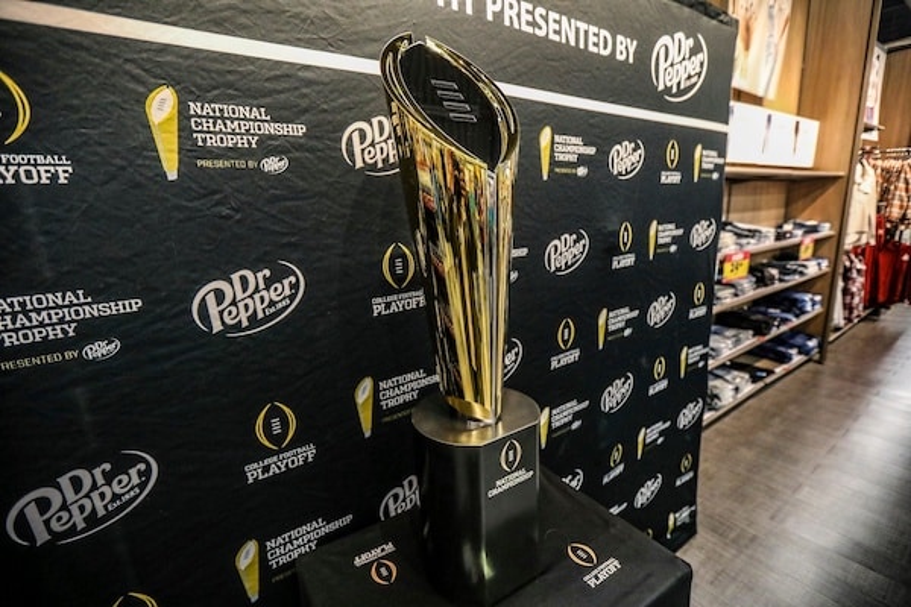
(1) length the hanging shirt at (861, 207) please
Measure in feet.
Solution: 2.5 feet
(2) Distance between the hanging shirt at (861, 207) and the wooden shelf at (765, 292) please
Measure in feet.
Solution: 6.7 feet
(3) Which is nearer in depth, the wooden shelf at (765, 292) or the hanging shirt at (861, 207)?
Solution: the wooden shelf
